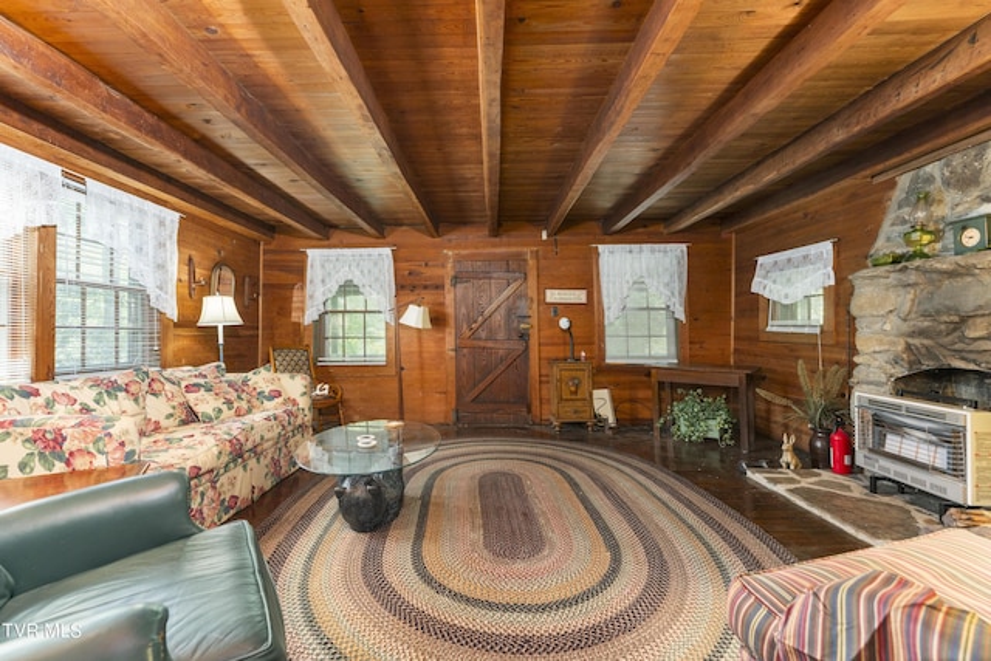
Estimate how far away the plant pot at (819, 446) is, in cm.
295.7
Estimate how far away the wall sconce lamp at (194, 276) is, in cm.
342.0
